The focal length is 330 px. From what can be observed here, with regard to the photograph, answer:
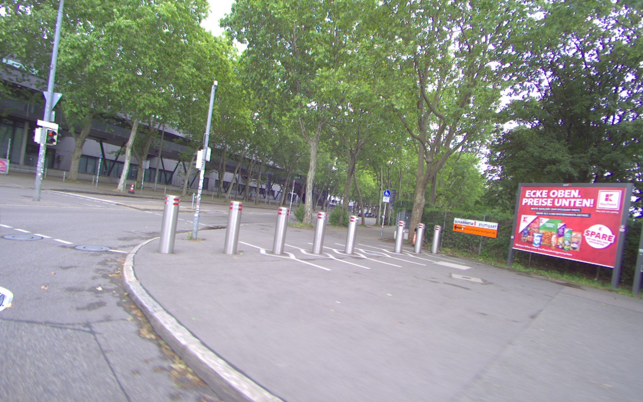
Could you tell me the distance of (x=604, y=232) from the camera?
1127 cm

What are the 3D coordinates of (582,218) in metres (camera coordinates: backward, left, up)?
(-11.94, -9.37, -0.31)

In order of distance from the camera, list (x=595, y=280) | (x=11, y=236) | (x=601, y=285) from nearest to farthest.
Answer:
(x=11, y=236), (x=601, y=285), (x=595, y=280)

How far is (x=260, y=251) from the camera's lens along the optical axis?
9645 millimetres

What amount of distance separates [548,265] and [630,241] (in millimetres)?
3033

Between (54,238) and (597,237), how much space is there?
16266 millimetres

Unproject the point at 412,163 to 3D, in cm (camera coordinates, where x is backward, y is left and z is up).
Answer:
(-5884, -1592, 794)

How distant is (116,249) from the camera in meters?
7.62

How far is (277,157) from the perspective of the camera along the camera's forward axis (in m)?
62.3

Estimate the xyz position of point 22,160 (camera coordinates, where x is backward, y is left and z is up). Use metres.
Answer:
(-35.67, 32.41, 5.08)

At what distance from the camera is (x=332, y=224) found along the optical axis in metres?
28.9

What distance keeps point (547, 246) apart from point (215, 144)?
50.1m

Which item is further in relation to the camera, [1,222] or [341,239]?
[341,239]

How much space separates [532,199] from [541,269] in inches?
118

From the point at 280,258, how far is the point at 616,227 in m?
11.1

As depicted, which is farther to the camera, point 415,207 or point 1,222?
point 415,207

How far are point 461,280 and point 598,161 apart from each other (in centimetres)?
1863

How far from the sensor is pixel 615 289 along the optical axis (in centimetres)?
1072

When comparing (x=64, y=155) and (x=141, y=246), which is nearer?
(x=141, y=246)

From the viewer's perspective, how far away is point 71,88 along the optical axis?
89.7 feet

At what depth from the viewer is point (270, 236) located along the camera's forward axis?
1404cm

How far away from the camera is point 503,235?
52.0ft

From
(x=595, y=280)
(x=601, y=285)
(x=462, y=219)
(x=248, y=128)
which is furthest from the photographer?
(x=248, y=128)
